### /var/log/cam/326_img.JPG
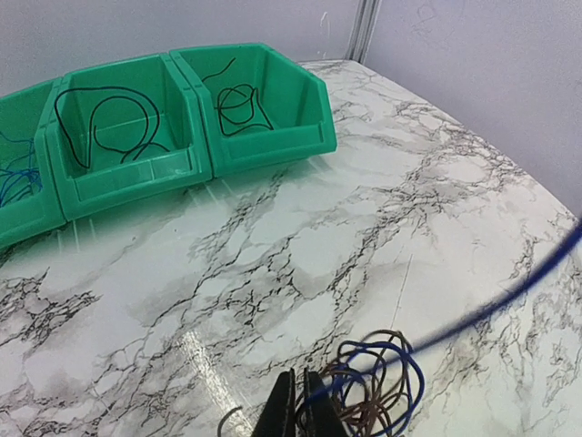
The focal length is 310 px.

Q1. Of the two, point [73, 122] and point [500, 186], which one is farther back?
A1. Point [500, 186].

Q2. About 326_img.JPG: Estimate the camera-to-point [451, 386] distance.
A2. 16.8 cm.

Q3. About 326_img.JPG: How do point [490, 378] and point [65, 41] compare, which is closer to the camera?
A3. Point [490, 378].

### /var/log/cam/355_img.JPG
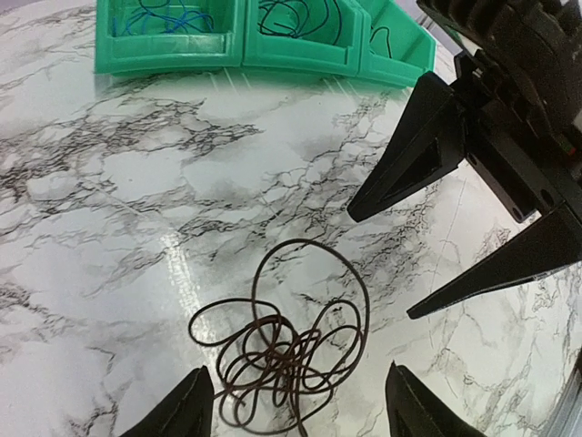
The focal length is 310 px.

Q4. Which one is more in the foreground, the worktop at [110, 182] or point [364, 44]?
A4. The worktop at [110, 182].

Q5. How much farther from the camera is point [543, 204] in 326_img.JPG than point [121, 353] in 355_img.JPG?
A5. 20.2 cm.

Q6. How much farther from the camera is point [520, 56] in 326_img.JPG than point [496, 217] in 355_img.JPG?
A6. 5.0 cm.

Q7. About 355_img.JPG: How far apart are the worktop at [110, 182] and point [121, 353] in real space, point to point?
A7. 10.8 cm.

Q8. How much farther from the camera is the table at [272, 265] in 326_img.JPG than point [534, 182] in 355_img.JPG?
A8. 12.3 cm.

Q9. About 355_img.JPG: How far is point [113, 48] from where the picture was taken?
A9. 17.7 cm.

